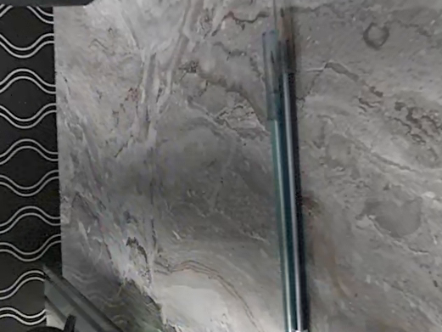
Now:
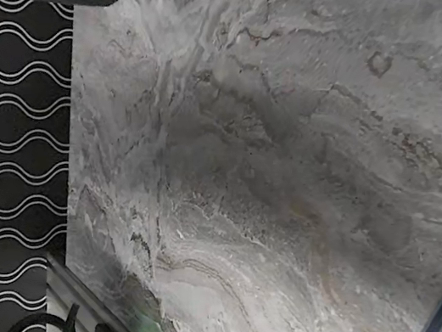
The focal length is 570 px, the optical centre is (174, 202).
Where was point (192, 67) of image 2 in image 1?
[177, 59]
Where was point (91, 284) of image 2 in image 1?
[89, 293]
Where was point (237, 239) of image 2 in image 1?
[235, 236]
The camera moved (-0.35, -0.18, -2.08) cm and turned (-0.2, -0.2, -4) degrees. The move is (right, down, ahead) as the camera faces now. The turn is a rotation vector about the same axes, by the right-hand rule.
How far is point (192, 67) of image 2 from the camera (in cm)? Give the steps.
In image 1: (177, 59)
Lens distortion: small, but non-square pixels can throw off triangulation
Estimated depth ~ 43.5 cm
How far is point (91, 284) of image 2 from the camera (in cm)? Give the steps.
In image 1: (89, 293)
Lens distortion: small, but non-square pixels can throw off triangulation
Estimated depth ~ 64.5 cm
